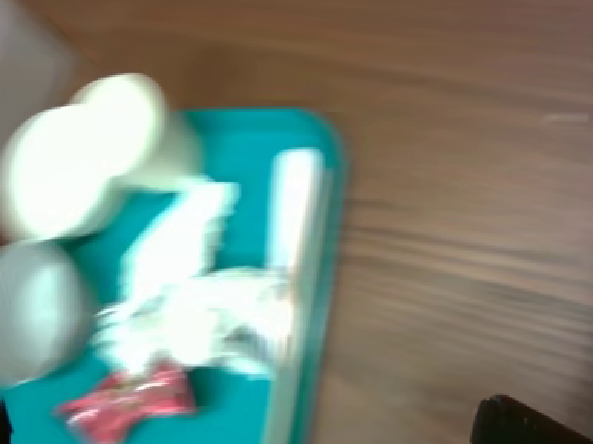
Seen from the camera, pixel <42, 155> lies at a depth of 0.439 m.
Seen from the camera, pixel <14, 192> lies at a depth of 0.424 m.
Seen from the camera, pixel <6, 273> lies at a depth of 0.419 m.
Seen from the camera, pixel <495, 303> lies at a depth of 0.313 m.
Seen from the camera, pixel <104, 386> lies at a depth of 0.355 m.
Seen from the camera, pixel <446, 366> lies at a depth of 0.315 m.
